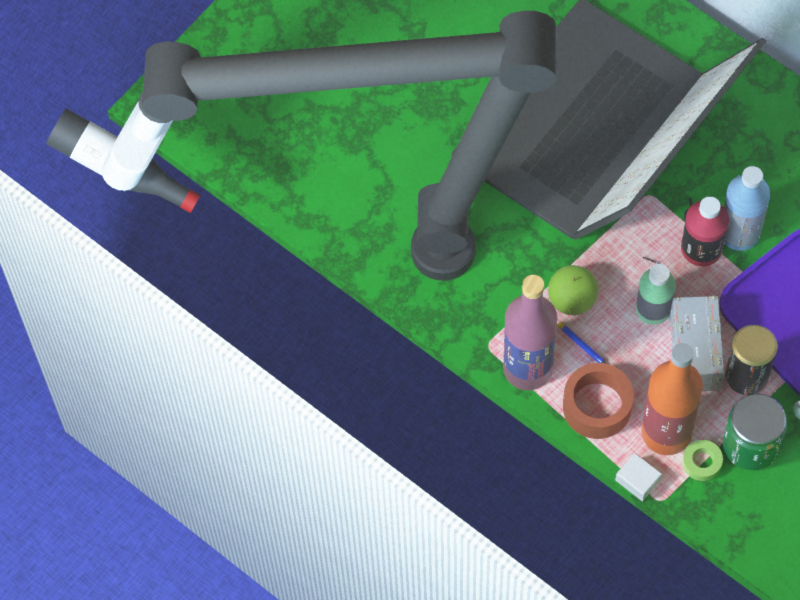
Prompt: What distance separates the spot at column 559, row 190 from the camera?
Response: 3.99 m.

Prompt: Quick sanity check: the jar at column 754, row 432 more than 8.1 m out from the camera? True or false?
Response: False.

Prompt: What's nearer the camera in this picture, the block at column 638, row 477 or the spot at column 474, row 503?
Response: The block at column 638, row 477.

